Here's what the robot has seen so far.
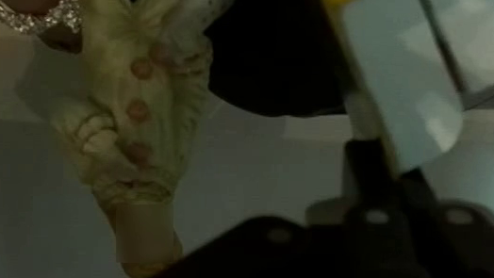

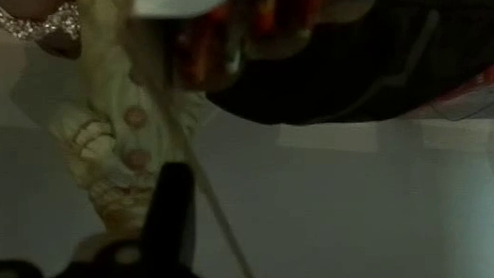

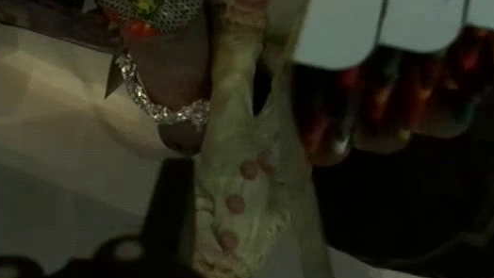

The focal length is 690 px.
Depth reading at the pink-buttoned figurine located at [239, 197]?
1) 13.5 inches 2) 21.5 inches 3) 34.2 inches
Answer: 1
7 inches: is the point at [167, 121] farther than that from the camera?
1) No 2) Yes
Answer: 2
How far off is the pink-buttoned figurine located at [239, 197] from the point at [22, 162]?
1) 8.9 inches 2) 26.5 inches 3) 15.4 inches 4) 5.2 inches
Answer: 1
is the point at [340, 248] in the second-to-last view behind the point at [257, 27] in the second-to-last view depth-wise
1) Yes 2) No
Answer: 1
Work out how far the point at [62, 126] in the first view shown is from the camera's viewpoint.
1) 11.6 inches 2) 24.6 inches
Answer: 1
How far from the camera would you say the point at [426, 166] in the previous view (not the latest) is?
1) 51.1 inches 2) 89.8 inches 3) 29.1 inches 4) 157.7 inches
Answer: 3
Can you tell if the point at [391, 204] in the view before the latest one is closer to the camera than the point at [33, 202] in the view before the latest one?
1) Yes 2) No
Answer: 2
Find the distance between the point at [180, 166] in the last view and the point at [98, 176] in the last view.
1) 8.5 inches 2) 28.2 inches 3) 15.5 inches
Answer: 3
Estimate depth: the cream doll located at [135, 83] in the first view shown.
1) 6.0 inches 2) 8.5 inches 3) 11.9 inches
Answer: 3
